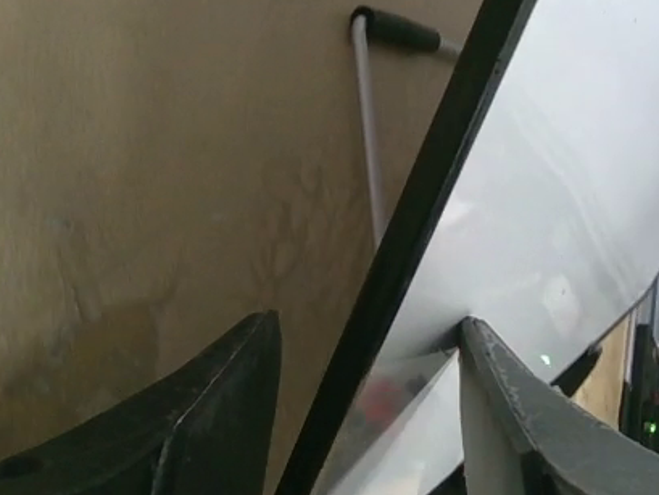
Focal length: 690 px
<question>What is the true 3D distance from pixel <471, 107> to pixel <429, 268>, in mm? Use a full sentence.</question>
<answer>From pixel <471, 107> to pixel <429, 268> it is 28 mm.</answer>
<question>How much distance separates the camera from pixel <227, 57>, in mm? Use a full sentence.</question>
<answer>Pixel <227, 57> sits 183 mm from the camera.</answer>
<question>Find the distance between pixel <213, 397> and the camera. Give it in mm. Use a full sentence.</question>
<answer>The camera sees pixel <213, 397> at a depth of 100 mm.</answer>
